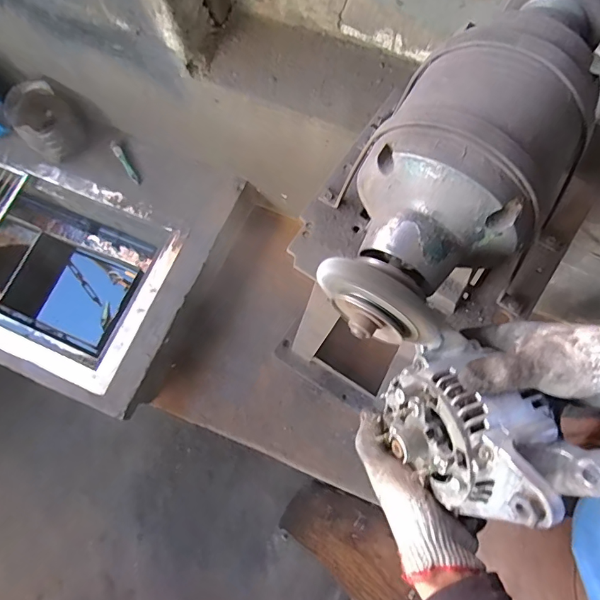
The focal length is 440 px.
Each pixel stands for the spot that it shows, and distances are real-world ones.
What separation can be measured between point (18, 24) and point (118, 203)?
479mm

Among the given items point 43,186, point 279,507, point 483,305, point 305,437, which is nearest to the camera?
point 483,305

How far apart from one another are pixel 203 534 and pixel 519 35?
2.03 m

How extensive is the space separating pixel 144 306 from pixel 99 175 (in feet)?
1.53

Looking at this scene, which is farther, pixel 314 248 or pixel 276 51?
pixel 276 51

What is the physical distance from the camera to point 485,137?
13.24 inches

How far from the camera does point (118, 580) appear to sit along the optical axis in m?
1.81

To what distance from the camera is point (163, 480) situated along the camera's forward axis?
2.01 meters

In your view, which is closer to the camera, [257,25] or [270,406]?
[257,25]

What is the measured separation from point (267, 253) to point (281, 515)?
4.060 feet

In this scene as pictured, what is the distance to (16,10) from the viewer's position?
1011 millimetres

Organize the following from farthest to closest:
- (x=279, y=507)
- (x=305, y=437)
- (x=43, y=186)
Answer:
(x=279, y=507), (x=43, y=186), (x=305, y=437)

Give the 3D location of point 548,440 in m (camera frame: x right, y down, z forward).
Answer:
(0.184, 0.104, 0.327)

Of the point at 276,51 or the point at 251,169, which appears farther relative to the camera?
the point at 251,169

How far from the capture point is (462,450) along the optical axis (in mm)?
319

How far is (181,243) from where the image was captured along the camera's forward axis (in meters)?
1.29

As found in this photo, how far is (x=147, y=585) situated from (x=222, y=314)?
4.323 feet

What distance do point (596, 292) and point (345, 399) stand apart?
70.7 centimetres

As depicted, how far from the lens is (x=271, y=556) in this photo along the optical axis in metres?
1.87

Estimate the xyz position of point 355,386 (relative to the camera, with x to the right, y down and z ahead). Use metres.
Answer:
(0.159, 0.245, 1.256)

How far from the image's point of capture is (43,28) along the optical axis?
1.04 metres

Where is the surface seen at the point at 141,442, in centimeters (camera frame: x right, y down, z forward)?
(-75.0, 67.2, 208.9)

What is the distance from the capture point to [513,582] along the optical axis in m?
0.49
